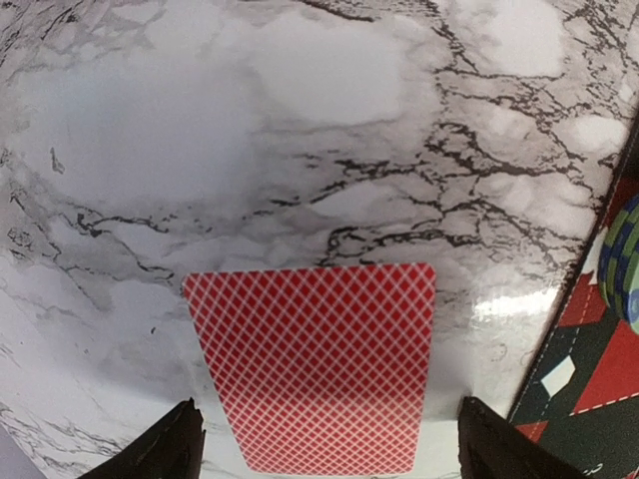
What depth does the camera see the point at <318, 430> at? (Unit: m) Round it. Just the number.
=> 0.10
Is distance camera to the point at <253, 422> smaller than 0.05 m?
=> no
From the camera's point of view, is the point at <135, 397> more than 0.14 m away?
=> no
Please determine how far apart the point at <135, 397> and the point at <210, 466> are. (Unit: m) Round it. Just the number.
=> 0.04
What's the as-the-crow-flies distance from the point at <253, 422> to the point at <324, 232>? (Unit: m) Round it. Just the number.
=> 0.07
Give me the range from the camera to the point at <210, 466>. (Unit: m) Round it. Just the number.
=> 0.11
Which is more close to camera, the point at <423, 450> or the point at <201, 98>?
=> point at <201, 98>
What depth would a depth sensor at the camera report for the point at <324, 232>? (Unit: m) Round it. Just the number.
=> 0.07
